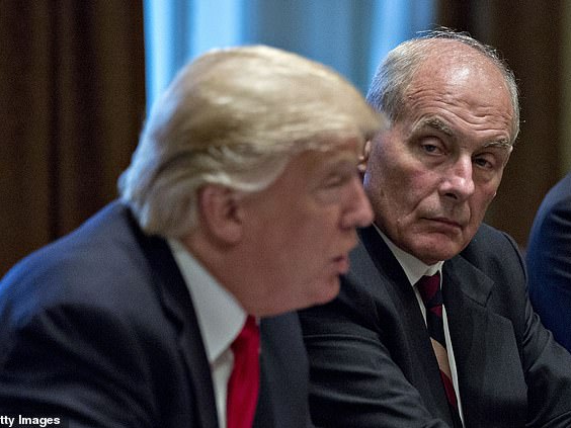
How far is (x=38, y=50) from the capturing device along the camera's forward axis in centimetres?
653

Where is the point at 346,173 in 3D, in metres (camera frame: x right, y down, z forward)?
(0.09, -0.06, 3.01)

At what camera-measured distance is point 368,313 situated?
4211mm

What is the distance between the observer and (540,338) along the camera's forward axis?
5.00 metres

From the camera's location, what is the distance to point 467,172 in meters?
4.36

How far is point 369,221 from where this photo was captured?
3127mm

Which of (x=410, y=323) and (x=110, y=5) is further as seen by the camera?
(x=110, y=5)

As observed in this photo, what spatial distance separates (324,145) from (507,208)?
581cm

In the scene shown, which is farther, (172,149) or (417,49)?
(417,49)

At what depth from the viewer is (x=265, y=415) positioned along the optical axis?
3.30 m

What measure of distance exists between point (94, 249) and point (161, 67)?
4495 mm

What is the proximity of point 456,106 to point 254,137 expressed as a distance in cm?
164

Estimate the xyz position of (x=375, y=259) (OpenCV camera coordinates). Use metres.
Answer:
(0.20, 0.10, 4.45)

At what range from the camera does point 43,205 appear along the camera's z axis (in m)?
6.64

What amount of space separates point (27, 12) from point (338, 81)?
367 centimetres

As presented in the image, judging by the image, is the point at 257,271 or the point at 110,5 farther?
the point at 110,5

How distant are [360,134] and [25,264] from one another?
56cm

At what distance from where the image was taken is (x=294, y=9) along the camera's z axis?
8086 mm

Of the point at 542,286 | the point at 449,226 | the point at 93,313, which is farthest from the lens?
the point at 542,286

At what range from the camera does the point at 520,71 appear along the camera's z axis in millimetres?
8569

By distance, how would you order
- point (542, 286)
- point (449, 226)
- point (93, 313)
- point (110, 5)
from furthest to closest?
point (110, 5) > point (542, 286) > point (449, 226) > point (93, 313)

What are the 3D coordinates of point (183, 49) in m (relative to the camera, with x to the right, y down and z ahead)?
(-0.39, -0.63, 7.47)

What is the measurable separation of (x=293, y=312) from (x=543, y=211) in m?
1.96
